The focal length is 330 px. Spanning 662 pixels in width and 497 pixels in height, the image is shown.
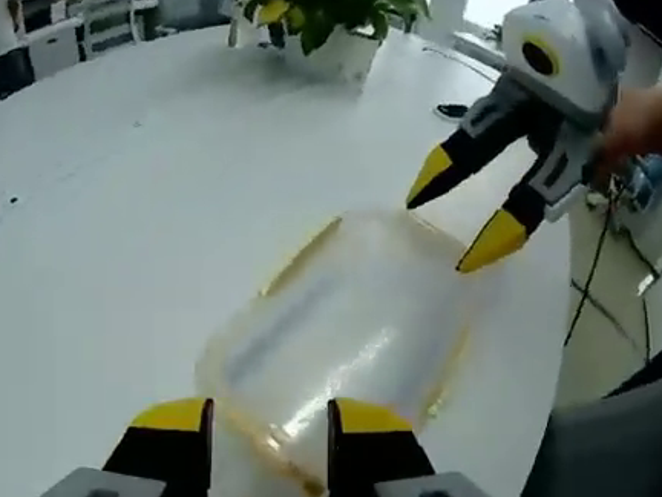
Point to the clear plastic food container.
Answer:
(347, 330)

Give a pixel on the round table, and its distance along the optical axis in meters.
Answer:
(94, 238), 0.245 meters

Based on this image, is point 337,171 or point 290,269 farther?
point 337,171

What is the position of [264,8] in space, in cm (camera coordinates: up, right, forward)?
(39.8, -9.1, 42.3)

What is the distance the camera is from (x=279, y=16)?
42.4cm

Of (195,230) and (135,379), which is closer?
(135,379)

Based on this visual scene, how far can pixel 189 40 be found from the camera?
2.493ft

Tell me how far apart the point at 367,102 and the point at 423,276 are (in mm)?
385

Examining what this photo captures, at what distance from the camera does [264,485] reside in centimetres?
15.5

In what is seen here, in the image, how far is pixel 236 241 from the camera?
27.7 cm

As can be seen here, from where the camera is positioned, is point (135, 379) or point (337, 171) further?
point (337, 171)

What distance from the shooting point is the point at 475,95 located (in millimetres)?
778

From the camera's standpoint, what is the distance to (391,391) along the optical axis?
214 mm

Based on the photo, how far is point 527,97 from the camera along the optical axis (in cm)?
17.9

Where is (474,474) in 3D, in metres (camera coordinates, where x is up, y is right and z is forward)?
(-0.161, 0.114, 0.178)

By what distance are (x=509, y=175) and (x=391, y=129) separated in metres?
0.217

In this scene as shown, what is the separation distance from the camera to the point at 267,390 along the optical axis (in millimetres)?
198

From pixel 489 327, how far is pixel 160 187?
1.169 ft

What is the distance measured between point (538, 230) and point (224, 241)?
1.340 feet
